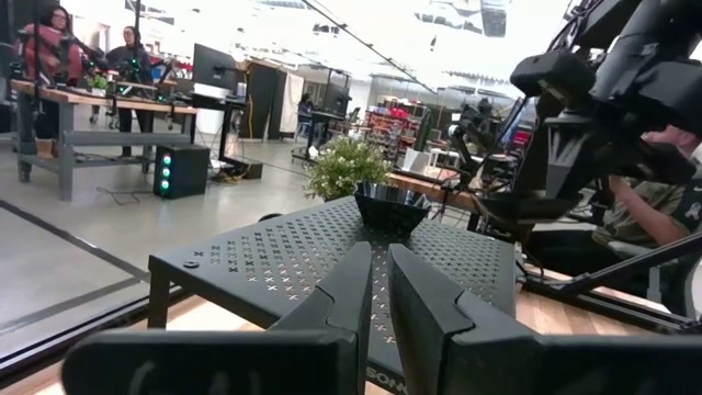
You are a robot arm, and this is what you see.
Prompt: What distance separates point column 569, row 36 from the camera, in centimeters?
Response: Approximately 49.6 cm.

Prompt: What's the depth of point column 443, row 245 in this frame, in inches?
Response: Approximately 15.0 in.

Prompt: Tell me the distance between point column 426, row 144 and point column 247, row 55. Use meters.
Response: Approximately 3.997 m.

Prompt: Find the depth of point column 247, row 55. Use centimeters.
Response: Approximately 510.6 cm.

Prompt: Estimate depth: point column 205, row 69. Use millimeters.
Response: Approximately 3721 mm.

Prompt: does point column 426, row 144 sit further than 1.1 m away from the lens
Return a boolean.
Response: True

